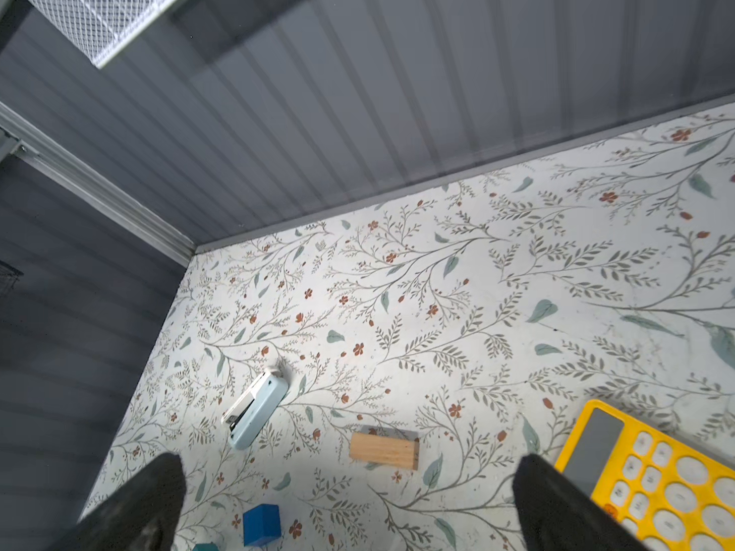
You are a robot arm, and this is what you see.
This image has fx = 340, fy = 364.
Query: To pass between the yellow calculator and the dark-blue cube near 261,519 without going around either, which side of the dark-blue cube near 261,519 should the fingers skim past, right or left?
Result: Right.
Query: When the wrist drifts right in the image from above the yellow calculator, is it going away from or toward the dark-blue cube near 261,519?
Result: Away from.
